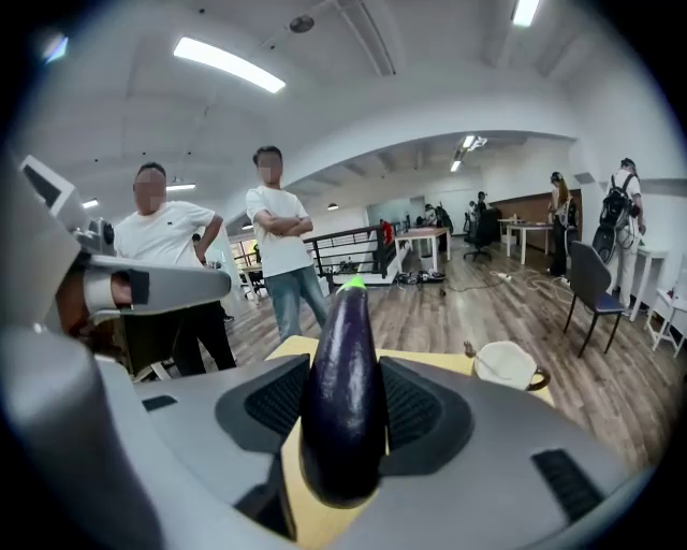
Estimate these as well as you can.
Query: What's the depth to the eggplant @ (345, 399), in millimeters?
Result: 73 mm
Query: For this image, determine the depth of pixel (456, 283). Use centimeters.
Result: 214.4 cm
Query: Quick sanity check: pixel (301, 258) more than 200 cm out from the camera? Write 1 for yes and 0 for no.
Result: 0
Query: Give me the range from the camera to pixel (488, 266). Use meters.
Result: 2.386 m
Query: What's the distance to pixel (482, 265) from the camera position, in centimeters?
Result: 250.8 cm
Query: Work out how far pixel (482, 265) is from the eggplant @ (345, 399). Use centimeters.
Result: 353.9 cm
